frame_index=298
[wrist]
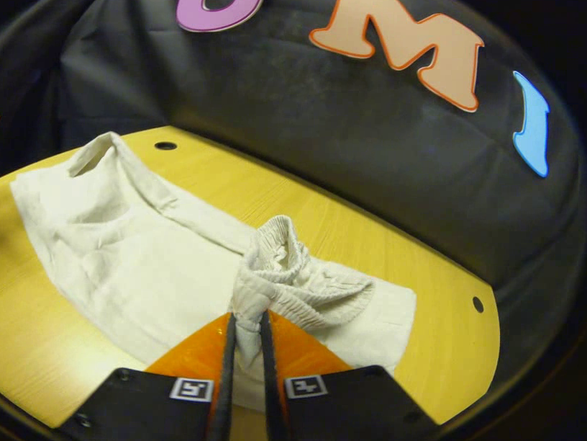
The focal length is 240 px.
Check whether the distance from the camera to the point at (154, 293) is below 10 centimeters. No.
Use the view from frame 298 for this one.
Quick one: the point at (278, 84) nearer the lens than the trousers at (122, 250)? No.
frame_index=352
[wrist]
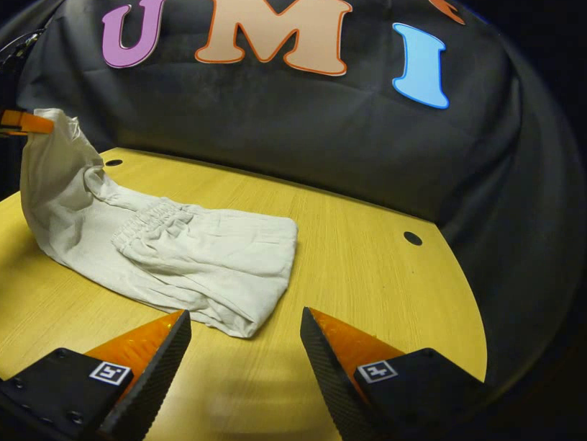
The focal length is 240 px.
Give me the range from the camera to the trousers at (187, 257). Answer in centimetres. Somewhere near 26.6 centimeters.
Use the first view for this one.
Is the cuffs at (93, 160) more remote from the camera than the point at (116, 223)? Yes.
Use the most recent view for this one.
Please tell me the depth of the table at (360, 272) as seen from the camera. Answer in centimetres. Looks like 39.7 centimeters.
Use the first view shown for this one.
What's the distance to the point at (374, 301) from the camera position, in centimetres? Close to 25.4 centimeters.
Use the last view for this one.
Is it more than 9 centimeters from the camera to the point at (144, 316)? Yes.
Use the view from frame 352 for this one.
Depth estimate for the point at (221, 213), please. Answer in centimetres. Approximately 38.1 centimeters.
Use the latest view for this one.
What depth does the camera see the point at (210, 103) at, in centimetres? Close to 49.3 centimeters.
